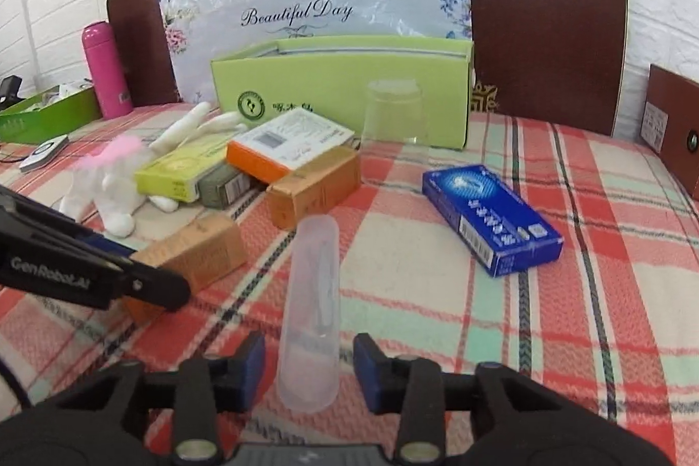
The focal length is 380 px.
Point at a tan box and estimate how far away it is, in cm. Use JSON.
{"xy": [319, 185], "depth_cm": 26.1}
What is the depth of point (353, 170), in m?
0.293
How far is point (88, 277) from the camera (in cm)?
12.6
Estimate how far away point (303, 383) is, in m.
0.137
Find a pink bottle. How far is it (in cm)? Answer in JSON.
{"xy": [99, 44], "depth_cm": 55.5}
